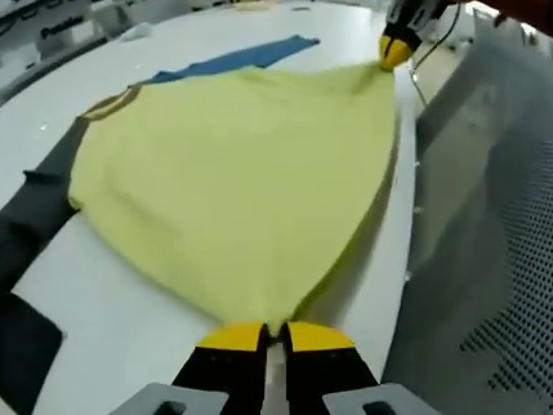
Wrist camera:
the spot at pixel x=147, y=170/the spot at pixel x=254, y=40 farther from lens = the spot at pixel x=254, y=40
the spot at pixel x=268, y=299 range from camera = 144 millimeters
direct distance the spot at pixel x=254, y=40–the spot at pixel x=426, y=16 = 480 millimeters
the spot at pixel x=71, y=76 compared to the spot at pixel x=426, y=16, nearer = the spot at pixel x=426, y=16
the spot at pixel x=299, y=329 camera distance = 100 millimeters
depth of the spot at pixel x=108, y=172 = 237 millimeters
